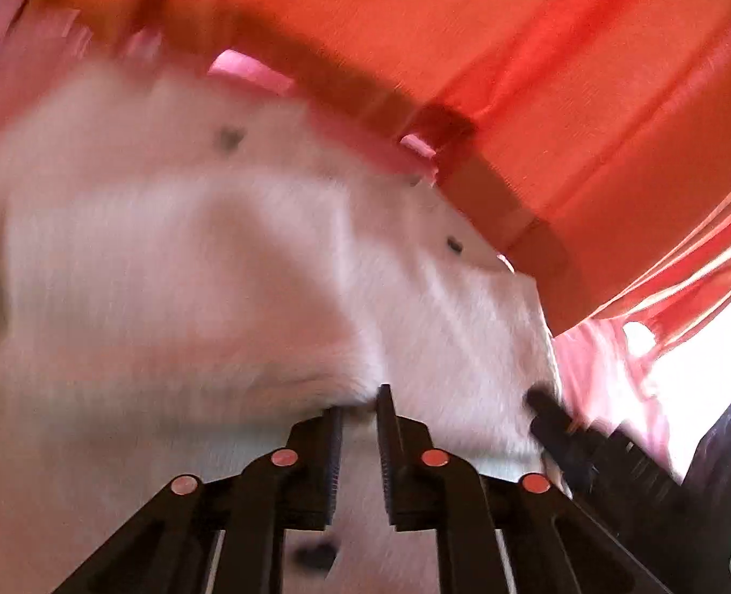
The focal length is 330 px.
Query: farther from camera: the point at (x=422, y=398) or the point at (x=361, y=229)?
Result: the point at (x=361, y=229)
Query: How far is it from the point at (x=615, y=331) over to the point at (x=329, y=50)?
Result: ~82.3 centimeters
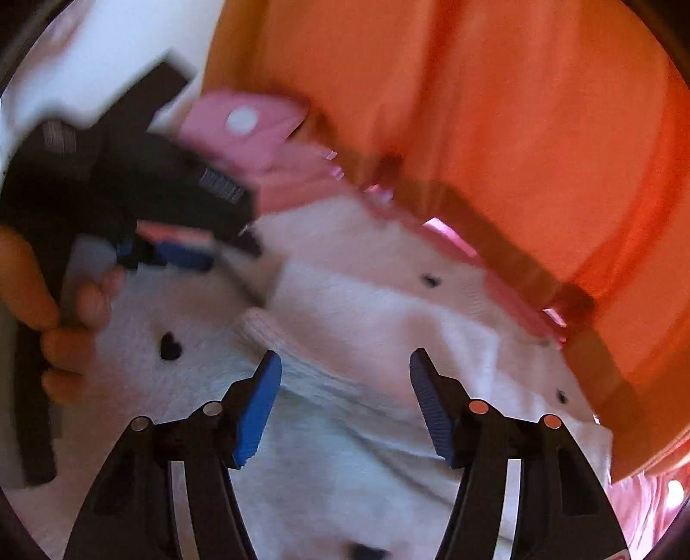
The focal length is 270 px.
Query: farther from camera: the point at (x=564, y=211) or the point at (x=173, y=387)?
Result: the point at (x=564, y=211)
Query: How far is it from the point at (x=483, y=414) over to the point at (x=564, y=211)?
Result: ~31.9 centimeters
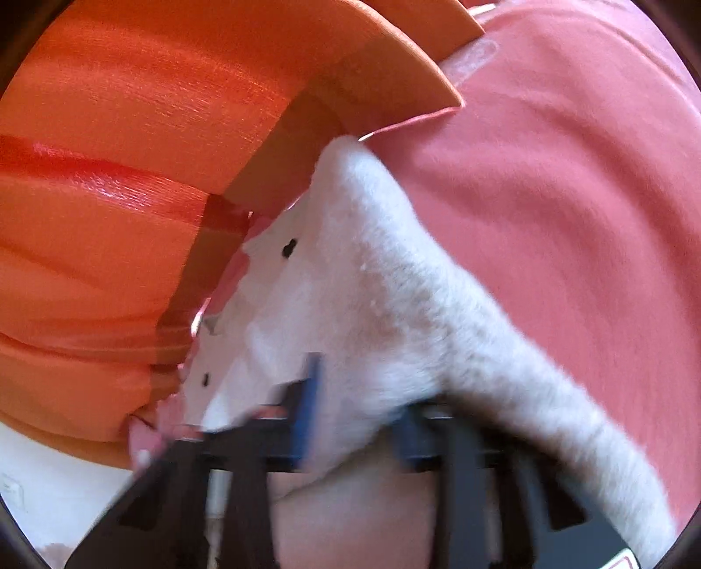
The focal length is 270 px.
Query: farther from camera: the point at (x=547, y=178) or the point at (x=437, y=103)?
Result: the point at (x=437, y=103)
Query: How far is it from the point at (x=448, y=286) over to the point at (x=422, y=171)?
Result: ~9.5 centimeters
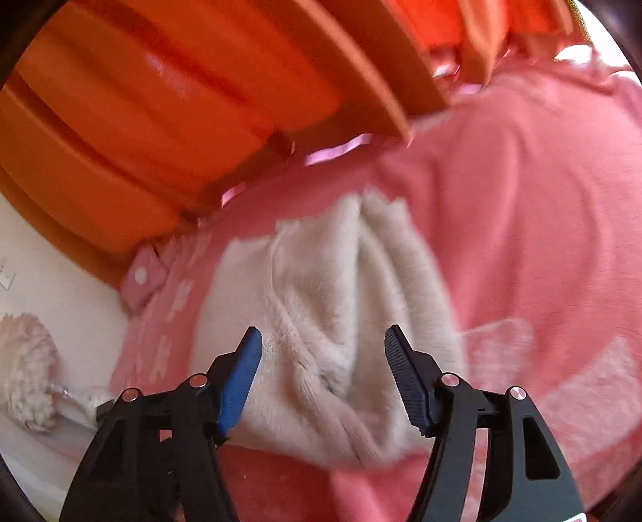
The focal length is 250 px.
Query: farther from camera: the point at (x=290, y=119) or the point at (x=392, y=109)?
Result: the point at (x=290, y=119)
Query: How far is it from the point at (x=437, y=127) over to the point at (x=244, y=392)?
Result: ~41.4 centimeters
